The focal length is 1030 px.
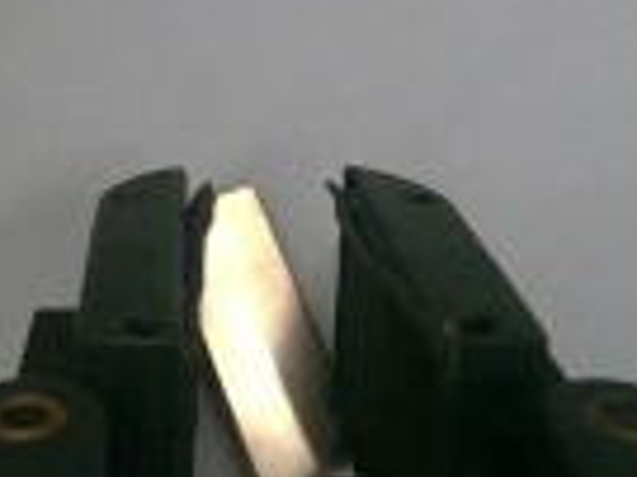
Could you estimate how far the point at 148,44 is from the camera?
0.121 meters

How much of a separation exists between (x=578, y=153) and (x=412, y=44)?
2.4 cm

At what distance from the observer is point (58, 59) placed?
118 millimetres

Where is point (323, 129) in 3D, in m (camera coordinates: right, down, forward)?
(0.000, -0.013, 0.122)

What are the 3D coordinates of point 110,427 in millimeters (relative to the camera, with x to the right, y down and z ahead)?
(-15, 13, 72)

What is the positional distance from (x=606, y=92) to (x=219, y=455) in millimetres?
68

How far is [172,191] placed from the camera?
9.2 centimetres

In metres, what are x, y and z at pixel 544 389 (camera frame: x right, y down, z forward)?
(0.015, 0.010, 0.075)

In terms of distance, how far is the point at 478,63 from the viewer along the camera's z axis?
0.130 m

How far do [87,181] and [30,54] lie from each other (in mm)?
18

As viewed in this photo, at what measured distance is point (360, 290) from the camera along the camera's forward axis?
0.089m

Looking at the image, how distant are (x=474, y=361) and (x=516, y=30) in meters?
0.069

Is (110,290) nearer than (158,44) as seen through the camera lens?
Yes

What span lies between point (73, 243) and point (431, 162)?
0.141ft

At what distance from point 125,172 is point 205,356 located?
31 millimetres

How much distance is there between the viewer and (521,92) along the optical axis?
129mm

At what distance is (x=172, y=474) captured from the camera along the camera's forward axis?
0.074 metres

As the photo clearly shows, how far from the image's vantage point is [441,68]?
0.128 meters

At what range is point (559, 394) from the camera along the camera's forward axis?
0.244ft
